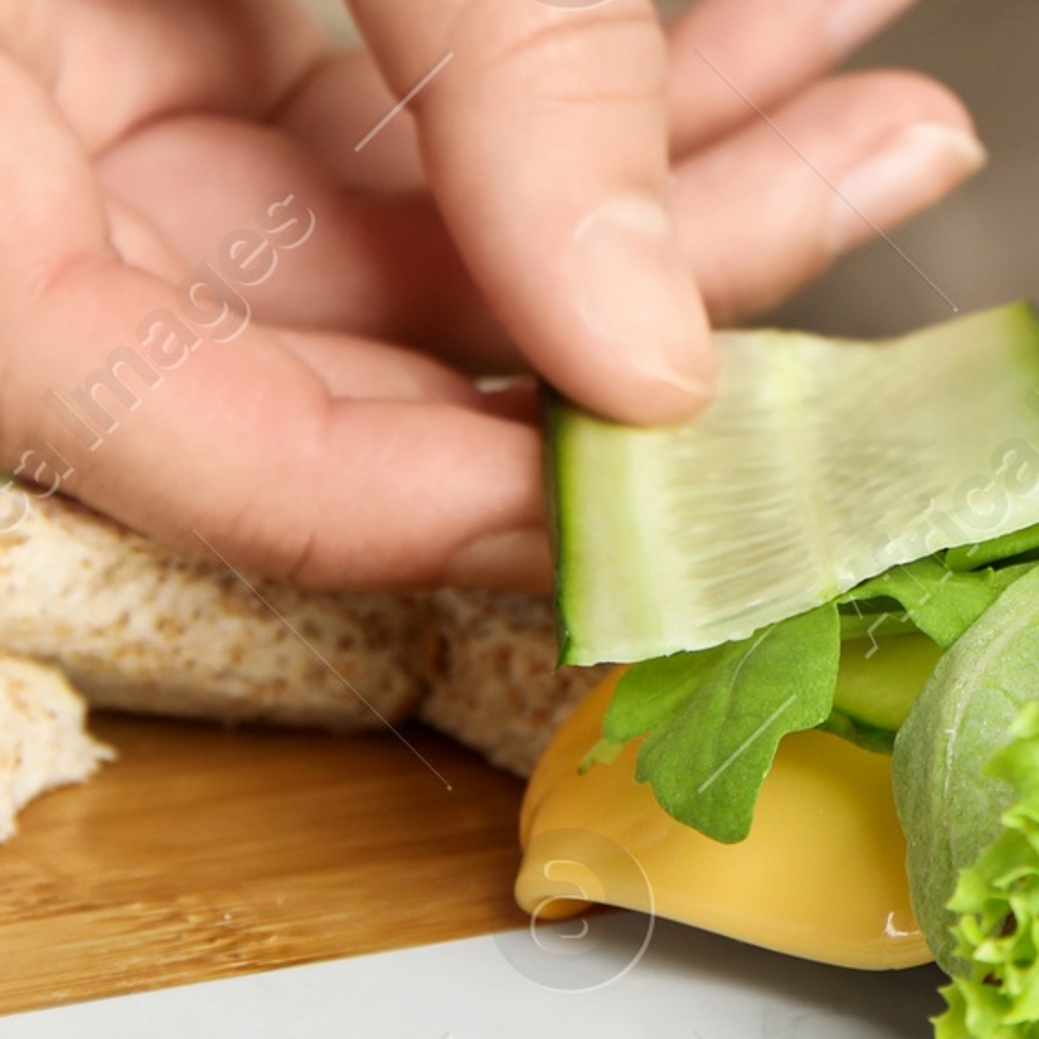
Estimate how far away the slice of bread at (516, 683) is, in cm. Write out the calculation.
Endpoints: (516, 591), (516, 776)
Physical size ≈ 2.0 cm
Size in the image = 776 - 591 = 185 px
Focal length ≈ 9580 px
Distance from the camera = focal length × physical size / size in the image = 9580 × 2.0 / 185 = 103.6 cm
